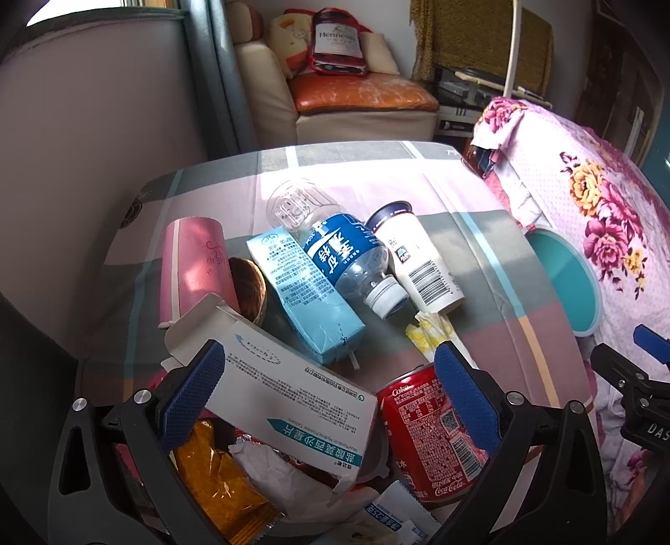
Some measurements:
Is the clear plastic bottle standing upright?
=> No, it's lying down.
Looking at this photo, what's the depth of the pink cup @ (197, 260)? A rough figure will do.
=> 0.17 meters
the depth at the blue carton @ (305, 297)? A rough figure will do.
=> 0.19 meters
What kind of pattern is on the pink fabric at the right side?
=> Large flowers
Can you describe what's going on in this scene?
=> A black gripper with blue pads is positioned over a table crowded with used-looking packaging, including a drink can, a plastic bottle, cartons and wrappers. The table has a cloth over it and stands in a lived-in room. A leather-look seat with cushions is behind it, and flowery fabric is draped off to the right.
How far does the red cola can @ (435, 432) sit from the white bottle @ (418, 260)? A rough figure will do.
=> 0.14 meters
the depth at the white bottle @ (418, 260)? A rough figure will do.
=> 0.21 meters
